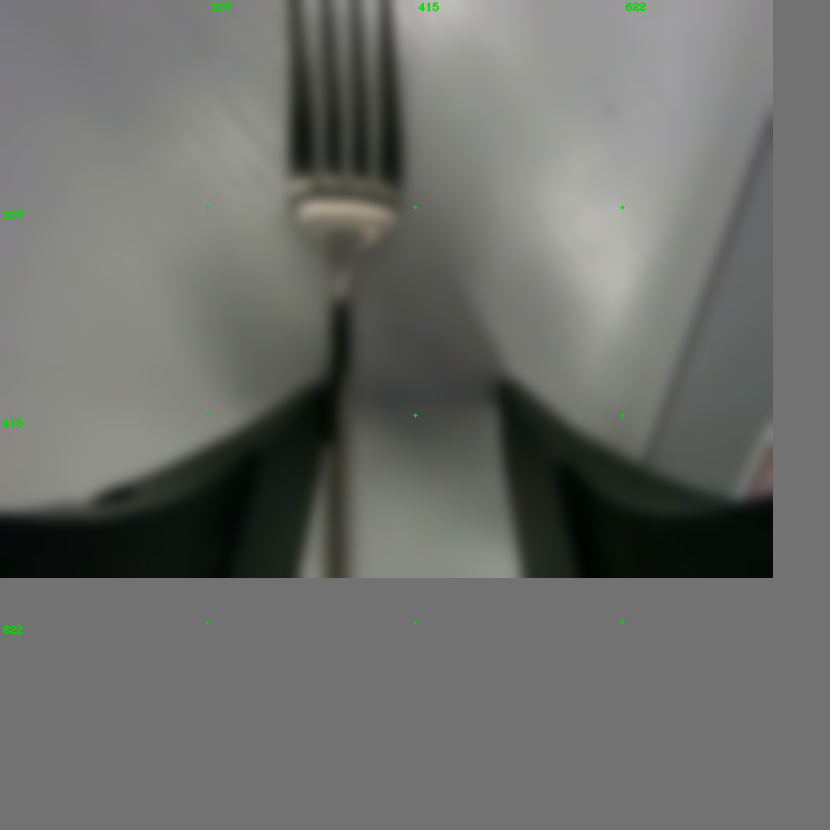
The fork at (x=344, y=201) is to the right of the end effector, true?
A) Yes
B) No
B
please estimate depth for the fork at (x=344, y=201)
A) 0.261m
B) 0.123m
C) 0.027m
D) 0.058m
B
